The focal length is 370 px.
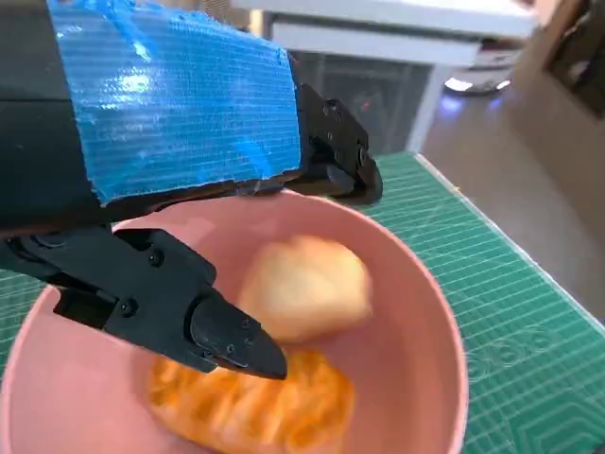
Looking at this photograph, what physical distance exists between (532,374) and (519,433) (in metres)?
0.049

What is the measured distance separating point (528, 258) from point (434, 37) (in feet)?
2.216

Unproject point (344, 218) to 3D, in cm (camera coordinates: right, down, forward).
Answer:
(2.8, -0.7, 24.3)

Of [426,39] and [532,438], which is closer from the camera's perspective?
[532,438]

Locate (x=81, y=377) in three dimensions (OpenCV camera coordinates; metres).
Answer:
(-0.105, 0.071, 0.176)

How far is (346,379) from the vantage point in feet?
0.641

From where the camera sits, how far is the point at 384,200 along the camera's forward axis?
0.398 metres

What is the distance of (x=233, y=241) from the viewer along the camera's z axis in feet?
0.823

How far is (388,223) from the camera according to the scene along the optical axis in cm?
37.3

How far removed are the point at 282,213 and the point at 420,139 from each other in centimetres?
105.5

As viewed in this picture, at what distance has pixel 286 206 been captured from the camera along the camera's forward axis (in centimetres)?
24.7

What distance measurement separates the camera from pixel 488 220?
0.391 meters

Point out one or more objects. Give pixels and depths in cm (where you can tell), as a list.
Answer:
- round bun (304, 287)
- long grilled roll (251, 406): 17.9 cm

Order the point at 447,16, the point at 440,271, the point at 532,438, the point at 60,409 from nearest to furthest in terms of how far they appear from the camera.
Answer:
the point at 60,409, the point at 532,438, the point at 440,271, the point at 447,16

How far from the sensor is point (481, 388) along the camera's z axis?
25.8 centimetres

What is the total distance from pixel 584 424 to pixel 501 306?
9.4 centimetres

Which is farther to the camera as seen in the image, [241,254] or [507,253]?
[507,253]

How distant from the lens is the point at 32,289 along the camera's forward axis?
0.946 ft
